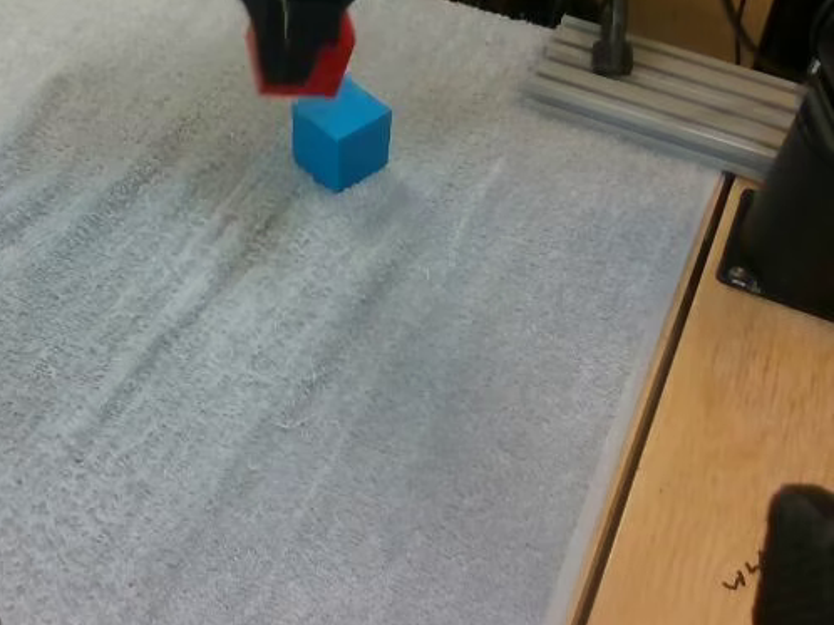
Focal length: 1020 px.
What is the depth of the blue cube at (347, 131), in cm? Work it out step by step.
True size ≈ 5.8 cm
Edges: (295, 156), (391, 112)
Size in the image = √((391 − 295)² + (156 − 112)²) = 106 px
Distance from the camera = focal length × true size / size in the image = 1020 × 5.8 / 106 = 55.8 cm
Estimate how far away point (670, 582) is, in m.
0.408
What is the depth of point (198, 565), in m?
0.408
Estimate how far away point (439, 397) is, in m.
0.466
